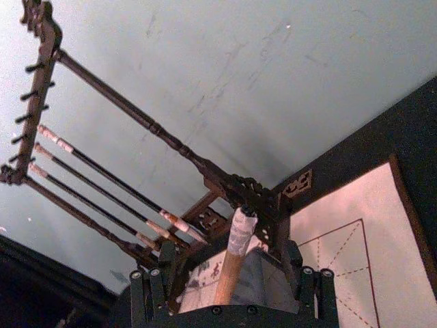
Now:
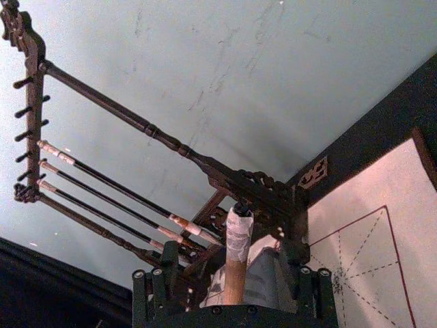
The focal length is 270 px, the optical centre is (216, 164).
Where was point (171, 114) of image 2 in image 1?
[170, 114]
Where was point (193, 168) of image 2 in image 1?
[185, 167]
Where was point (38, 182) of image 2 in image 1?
[29, 165]
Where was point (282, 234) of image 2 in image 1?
[266, 237]
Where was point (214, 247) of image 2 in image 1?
[197, 245]
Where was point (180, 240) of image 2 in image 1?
[167, 235]
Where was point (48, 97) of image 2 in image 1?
[53, 84]
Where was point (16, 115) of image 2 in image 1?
[22, 98]
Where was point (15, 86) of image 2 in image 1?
[26, 70]
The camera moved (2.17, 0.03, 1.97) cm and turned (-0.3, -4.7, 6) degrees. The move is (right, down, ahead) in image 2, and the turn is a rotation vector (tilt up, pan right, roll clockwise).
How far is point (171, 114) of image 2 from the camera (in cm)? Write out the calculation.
In image 1: (170, 114)
Lens distortion: small
Corrected for the turn = (170, 114) rotated by (0.3, 4.7, -6) degrees = (187, 117)
Disparity in x = 187 - 171 = 16 px
Pixels from centre = 187 - 216 = -29 px
Depth = (focal length * move right - pixels from centre * move ahead) / disparity = (270 * 2.17 - (-29) * 1.97) / 16 = (585.9 - (-57.13)) / 16 = 643.03 / 16 = 40.2 cm
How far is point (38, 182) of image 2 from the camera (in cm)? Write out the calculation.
In image 1: (29, 165)
Lens distortion: small
Corrected for the turn = (29, 165) rotated by (0.3, 4.7, -6) degrees = (61, 181)
Disparity in x = 61 - 38 = 23 px
Pixels from centre = 61 - 216 = -155 px
Depth = (focal length * move right - pixels from centre * move ahead) / disparity = (270 * 2.17 - (-155) * 1.97) / 23 = (585.9 - (-305.35)) / 23 = 891.25 / 23 = 38.8 cm
